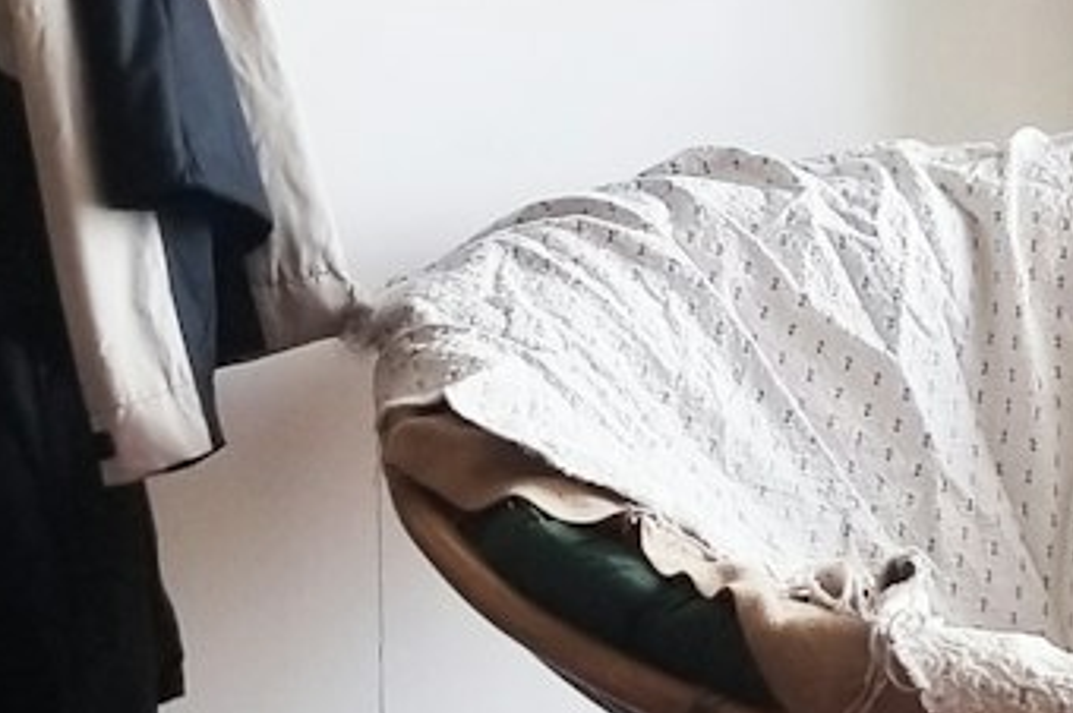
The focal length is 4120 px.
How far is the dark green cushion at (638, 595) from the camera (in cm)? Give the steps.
Opposite edges: (469, 515), (773, 701)
Real span ≈ 24.5 cm
Span in pixels = √((773 − 469)² + (701 − 515)²) = 356 px
Distance = focal length × real span / span in pixels = 4120 × 24.5 / 356 = 283.5 cm
